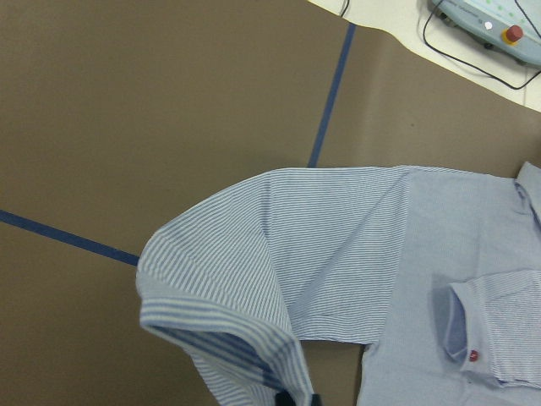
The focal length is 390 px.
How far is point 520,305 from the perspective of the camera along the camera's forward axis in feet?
1.634

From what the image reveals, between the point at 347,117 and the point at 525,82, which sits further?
the point at 525,82

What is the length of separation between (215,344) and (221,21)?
42.7 cm

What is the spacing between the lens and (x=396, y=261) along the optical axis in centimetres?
46.7

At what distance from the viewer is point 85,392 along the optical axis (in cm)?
34.6

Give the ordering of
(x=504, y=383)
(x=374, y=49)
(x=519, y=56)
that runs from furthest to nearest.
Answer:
(x=519, y=56)
(x=374, y=49)
(x=504, y=383)

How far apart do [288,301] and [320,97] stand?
25.8 cm

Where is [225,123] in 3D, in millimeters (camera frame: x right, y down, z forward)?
(-53, -95, 454)

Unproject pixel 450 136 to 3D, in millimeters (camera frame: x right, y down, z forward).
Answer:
(250, -95, 546)

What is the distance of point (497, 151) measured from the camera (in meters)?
0.563

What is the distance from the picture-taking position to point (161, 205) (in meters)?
0.408

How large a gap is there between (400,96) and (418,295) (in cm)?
26.6

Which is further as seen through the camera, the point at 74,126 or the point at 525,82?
the point at 525,82

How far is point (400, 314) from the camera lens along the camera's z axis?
45.0cm

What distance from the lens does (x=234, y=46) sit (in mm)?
486

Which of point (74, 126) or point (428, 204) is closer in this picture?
point (74, 126)

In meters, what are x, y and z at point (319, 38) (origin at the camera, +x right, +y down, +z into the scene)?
(0.066, -0.223, 0.527)

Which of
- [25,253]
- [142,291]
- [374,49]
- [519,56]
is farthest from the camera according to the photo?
[519,56]

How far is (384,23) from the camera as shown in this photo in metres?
0.708

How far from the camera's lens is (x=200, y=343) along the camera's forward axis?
0.603 feet

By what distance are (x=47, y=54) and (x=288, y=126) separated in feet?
0.899

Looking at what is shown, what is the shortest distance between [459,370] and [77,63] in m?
0.548

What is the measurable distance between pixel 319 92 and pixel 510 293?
0.353 meters
